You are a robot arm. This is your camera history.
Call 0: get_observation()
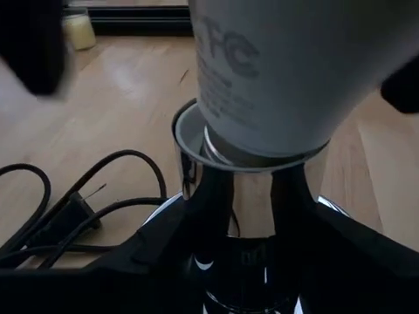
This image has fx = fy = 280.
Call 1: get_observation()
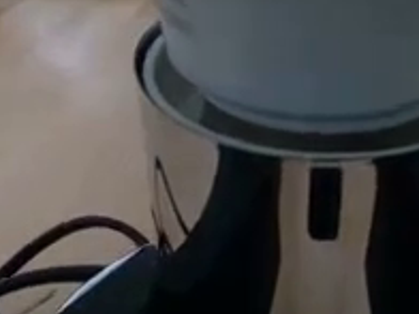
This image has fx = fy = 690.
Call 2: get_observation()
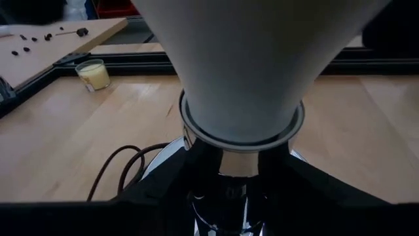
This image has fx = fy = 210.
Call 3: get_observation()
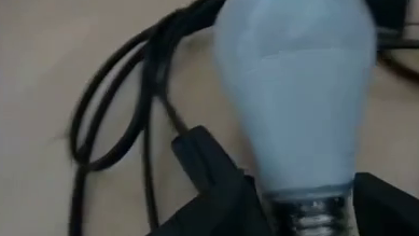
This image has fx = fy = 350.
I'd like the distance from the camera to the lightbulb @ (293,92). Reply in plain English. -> The distance from the camera to the lightbulb @ (293,92) is 0.11 m.
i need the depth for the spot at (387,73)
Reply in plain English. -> The camera sees the spot at (387,73) at a depth of 0.17 m.
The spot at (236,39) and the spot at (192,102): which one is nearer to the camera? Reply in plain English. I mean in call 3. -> From the camera's viewpoint, the closer of the spot at (236,39) and the spot at (192,102) is the spot at (236,39).
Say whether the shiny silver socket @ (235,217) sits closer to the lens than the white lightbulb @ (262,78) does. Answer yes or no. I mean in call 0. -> no
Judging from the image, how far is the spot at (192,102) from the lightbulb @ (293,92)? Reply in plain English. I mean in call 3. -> Straight-line distance, the spot at (192,102) to the lightbulb @ (293,92): 0.07 m.
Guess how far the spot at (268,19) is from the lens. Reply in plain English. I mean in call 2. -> Looking through the camera, the spot at (268,19) is about 0.04 m away.
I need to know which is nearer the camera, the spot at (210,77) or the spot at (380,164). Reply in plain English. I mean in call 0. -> Of the spot at (210,77) and the spot at (380,164), the shallower in depth is the spot at (210,77).
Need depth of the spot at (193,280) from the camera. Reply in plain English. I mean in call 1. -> Seen from the camera, the spot at (193,280) lies at a depth of 0.08 m.
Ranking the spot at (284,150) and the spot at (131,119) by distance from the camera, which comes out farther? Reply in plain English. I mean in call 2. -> From the camera's viewpoint, the farther of the spot at (284,150) and the spot at (131,119) is the spot at (131,119).
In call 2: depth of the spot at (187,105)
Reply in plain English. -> Judging by eye, the spot at (187,105) is 0.08 m from the camera.
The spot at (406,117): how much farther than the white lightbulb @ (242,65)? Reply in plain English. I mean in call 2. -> The difference in camera distance, the spot at (406,117) minus the white lightbulb @ (242,65), is 0.22 m.
